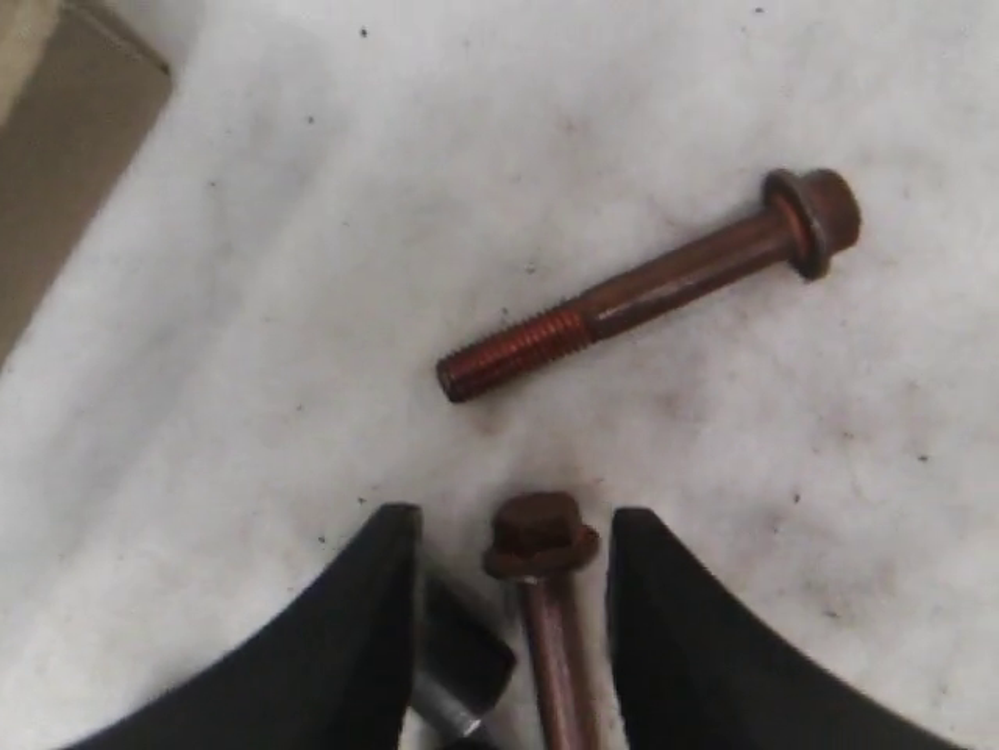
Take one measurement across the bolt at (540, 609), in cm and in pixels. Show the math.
Real size ≈ 3.9 cm
Edge pixels: (540, 716), (542, 494)
Apparent size = √((542 − 540)² + (716 − 494)²) = 222 px
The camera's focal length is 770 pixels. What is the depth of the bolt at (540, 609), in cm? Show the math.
Depth = focal length × real size ÷ apparent size = 770 × 3.9 ÷ 222 = 13.5 cm
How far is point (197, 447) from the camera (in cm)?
14.2
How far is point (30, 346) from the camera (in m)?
0.141
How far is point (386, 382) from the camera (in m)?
0.142
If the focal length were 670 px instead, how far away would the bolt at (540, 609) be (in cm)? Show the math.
Depth = focal length × real size ÷ apparent size = 670 × 3.9 ÷ 222 = 11.8 cm
